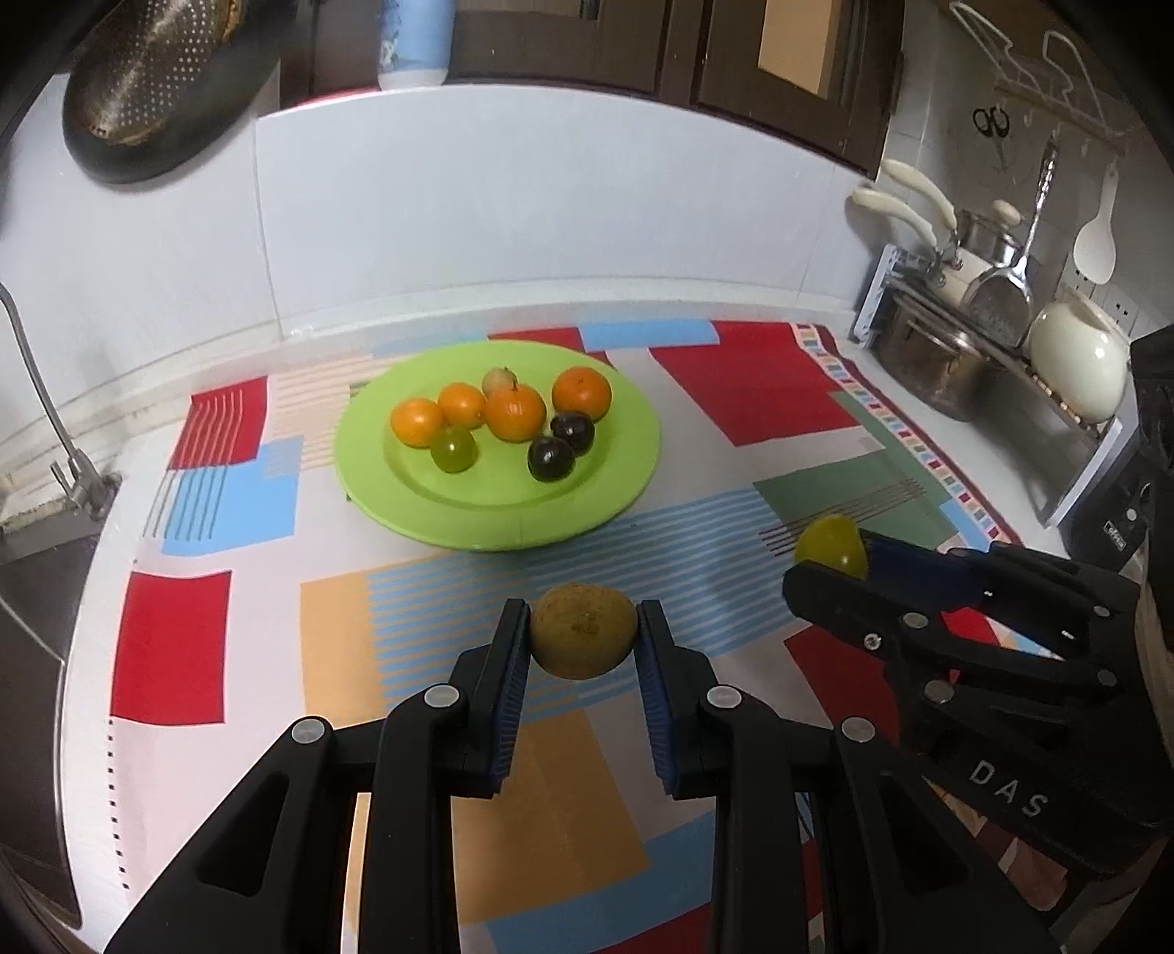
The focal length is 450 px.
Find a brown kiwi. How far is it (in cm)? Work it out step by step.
Pixel: (582, 629)
Opposite edges: (530, 632), (636, 632)
Size in pixels = 636 - 530 = 106 px
Physical size ≈ 2.6 cm
Depth = focal length × physical size / size in pixels = 450 × 2.6 / 106 = 11.0 cm
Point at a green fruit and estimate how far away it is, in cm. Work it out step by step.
Pixel: (453, 448)
Opposite edges: (433, 460), (473, 439)
Size in pixels = √((473 - 433)² + (460 - 439)²) = 45 px
Physical size ≈ 2.8 cm
Depth = focal length × physical size / size in pixels = 450 × 2.8 / 45 = 28.0 cm
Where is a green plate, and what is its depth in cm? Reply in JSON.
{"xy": [412, 483], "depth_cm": 25.9}
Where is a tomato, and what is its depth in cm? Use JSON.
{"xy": [830, 545], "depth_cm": 13.1}
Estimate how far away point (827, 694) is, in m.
0.196
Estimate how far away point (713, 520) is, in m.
0.276
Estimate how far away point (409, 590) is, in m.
0.219
